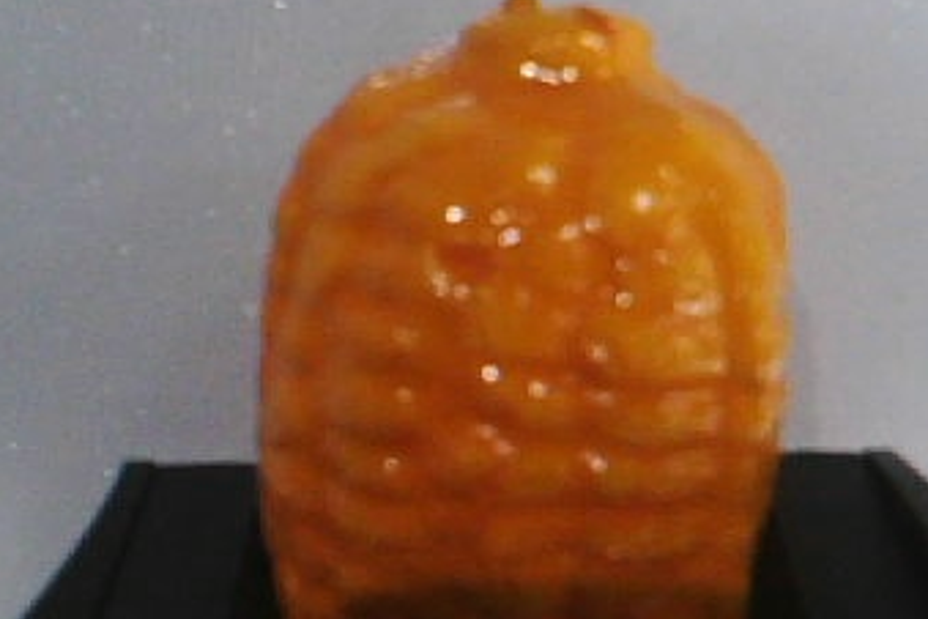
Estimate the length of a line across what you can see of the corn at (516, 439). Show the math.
Actual span ≈ 3.7 cm
Edges: (264, 439), (776, 439)
Apparent span = 776 − 264 = 512 px
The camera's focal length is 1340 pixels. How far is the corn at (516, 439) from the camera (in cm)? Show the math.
Distance = focal length × actual span / apparent span = 1340 × 3.7 / 512 = 9.7 cm
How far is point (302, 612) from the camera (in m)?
0.097
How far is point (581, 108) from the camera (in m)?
0.094
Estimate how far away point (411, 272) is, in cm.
9.0
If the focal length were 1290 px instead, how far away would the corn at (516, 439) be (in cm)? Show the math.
Distance = focal length × actual span / apparent span = 1290 × 3.7 / 512 = 9.3 cm
